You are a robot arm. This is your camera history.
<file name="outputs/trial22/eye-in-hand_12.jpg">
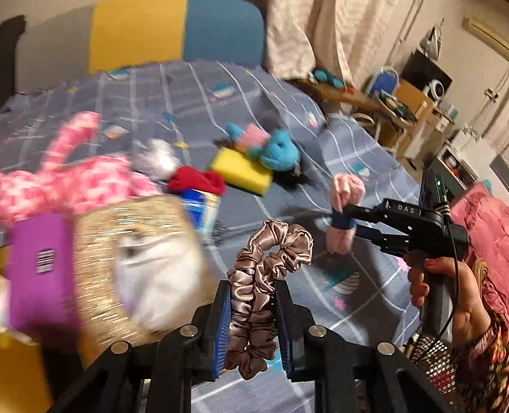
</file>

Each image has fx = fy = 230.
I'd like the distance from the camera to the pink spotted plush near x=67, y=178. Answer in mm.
Somewhere near 192 mm.
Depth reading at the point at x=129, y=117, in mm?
The point at x=129, y=117 sits about 496 mm away.
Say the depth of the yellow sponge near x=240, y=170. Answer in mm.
The yellow sponge near x=240, y=170 sits about 382 mm away.
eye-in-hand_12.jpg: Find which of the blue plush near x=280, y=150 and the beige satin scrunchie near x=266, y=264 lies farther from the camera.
It's the blue plush.
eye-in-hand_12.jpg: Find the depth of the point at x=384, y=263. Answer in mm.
Roughly 355 mm from the viewpoint.
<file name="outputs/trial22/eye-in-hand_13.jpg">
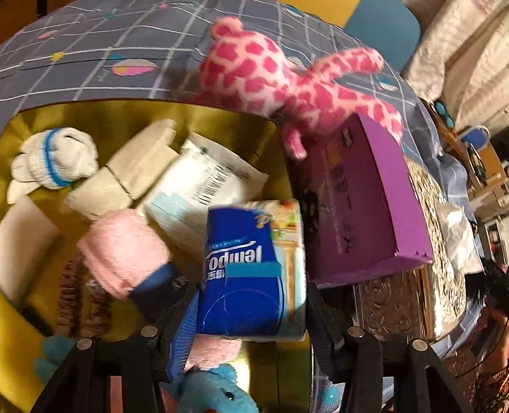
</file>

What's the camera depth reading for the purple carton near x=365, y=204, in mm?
About 116 mm.
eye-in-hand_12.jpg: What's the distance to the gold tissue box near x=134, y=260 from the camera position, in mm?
Depth: 152 mm.
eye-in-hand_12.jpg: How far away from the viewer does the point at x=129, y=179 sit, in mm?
Maybe 239 mm.
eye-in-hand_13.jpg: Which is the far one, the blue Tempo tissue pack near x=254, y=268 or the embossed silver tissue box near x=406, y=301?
The embossed silver tissue box, by depth.
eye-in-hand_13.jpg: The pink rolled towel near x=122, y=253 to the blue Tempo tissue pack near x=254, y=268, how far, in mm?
About 78 mm apart.
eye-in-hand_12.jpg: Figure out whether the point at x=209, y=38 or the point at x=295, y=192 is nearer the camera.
The point at x=295, y=192, I think.
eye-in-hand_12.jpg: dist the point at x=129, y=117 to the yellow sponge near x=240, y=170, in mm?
359 mm or so.
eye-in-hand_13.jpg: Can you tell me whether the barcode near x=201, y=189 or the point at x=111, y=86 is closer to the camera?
the barcode near x=201, y=189
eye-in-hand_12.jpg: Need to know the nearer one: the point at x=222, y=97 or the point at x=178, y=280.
It looks like the point at x=178, y=280 is nearer.
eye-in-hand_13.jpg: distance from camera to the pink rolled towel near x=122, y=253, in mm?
Roughly 117 mm.
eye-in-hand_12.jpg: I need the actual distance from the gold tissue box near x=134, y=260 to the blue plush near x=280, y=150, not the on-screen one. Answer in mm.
Around 284 mm.
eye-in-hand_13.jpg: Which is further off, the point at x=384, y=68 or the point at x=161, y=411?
The point at x=384, y=68 is more distant.
